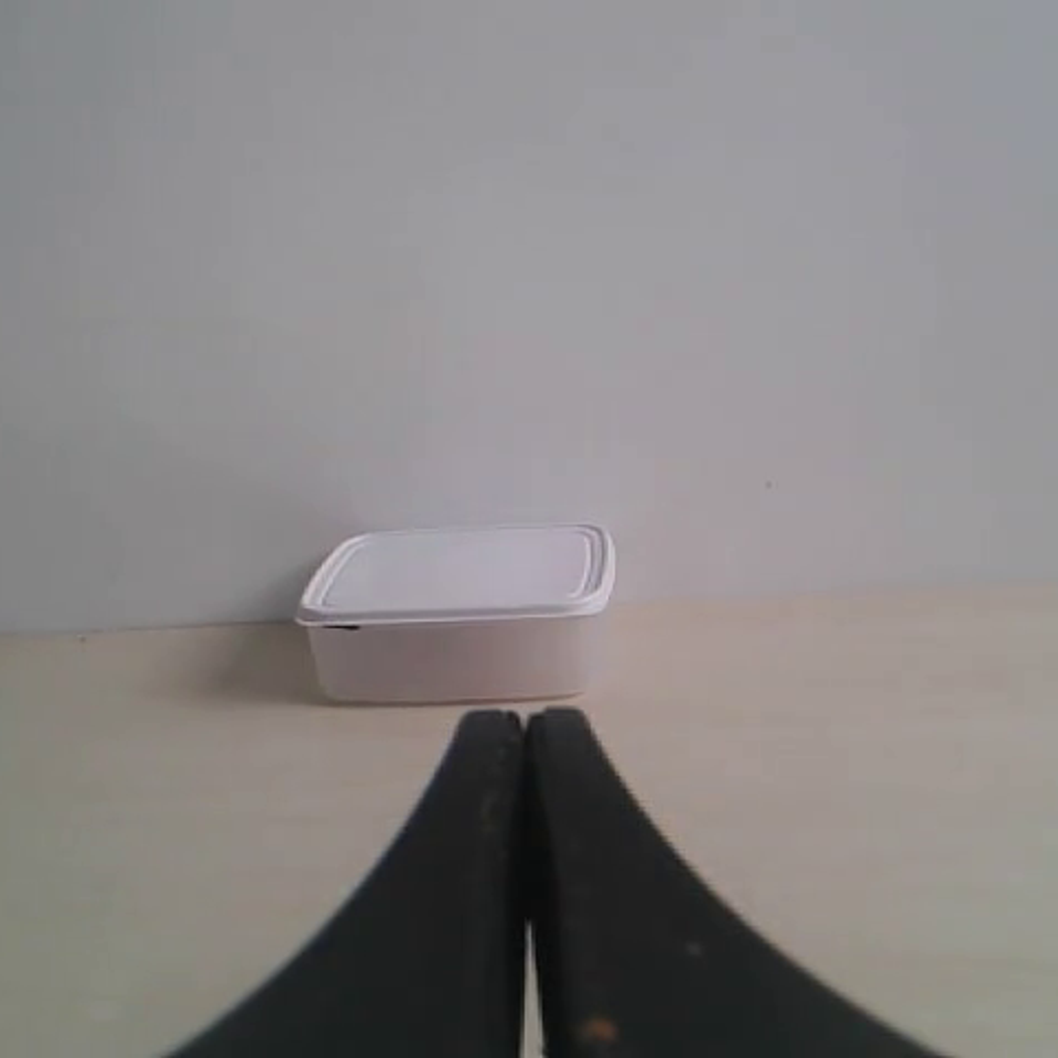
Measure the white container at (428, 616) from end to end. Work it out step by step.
True size: about 16.9 cm
Edges: (298, 619), (602, 610)
Size in pixels = sqrt((602 - 298)^2 + (619 - 610)^2) = 304 px
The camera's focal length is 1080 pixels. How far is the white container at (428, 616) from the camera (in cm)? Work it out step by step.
Depth = focal length * true size / size in pixels = 1080 * 16.9 / 304 = 60.0 cm
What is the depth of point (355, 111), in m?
0.608
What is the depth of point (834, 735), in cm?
54.7
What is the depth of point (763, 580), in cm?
69.7
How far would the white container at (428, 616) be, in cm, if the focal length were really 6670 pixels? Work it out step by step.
Depth = focal length * true size / size in pixels = 6670 * 16.9 / 304 = 370.8 cm
